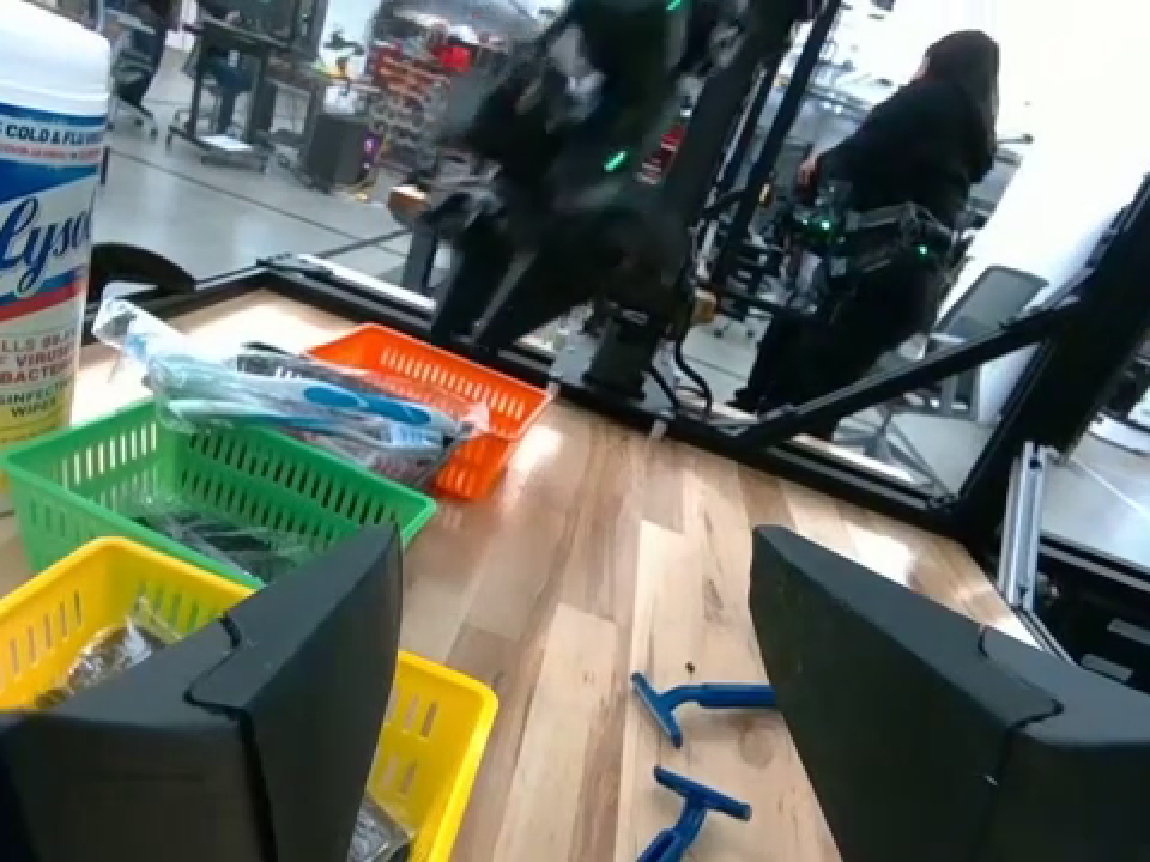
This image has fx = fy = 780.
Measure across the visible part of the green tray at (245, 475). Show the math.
Real size ≈ 17.6 cm
Opposite edges: (11, 480), (434, 509)
Apparent size = √((434 − 11)² + (509 − 480)²) = 424 px
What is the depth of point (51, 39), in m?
0.286
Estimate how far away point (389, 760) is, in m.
0.279
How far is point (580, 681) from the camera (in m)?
0.382
